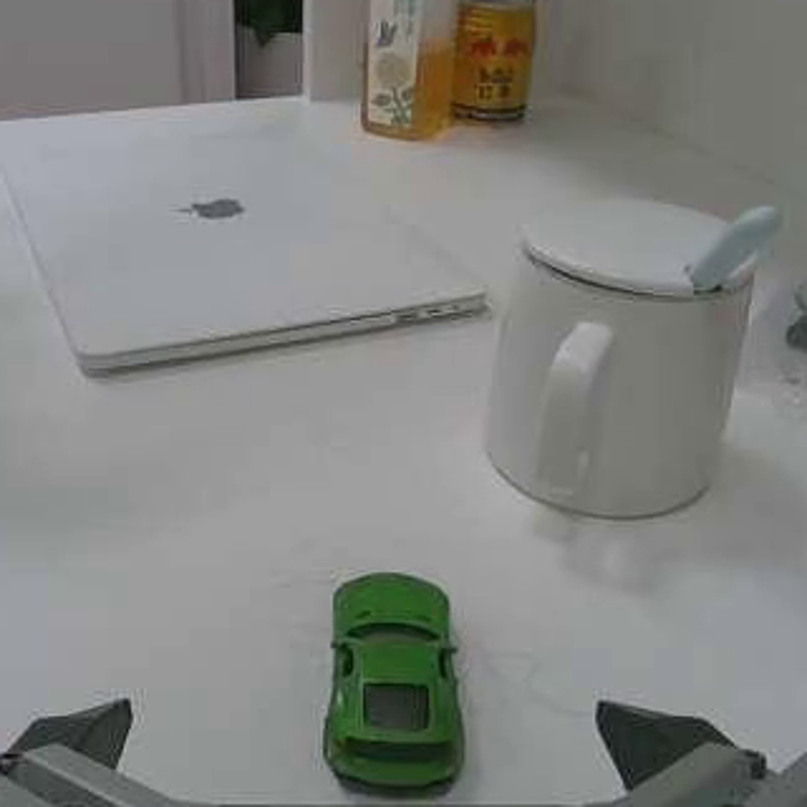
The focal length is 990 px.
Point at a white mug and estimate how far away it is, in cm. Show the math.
Pixel: (614, 387)
Edge pixels: (576, 514), (656, 204)
Span in the image = √((656 − 576)² + (514 − 204)²) = 320 px
True span ≈ 11.8 cm
Depth = focal length × true span / span in the image = 990 × 11.8 / 320 = 36.5 cm
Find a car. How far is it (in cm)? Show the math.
Pixel: (394, 679)
Edge pixels: (331, 683), (457, 683)
Span in the image = 457 − 331 = 126 px
True span ≈ 3.5 cm
Depth = focal length × true span / span in the image = 990 × 3.5 / 126 = 27.5 cm
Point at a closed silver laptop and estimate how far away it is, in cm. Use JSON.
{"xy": [243, 261], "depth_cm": 52.0}
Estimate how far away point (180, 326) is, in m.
0.46
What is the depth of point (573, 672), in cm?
30.5
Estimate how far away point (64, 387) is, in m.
0.44
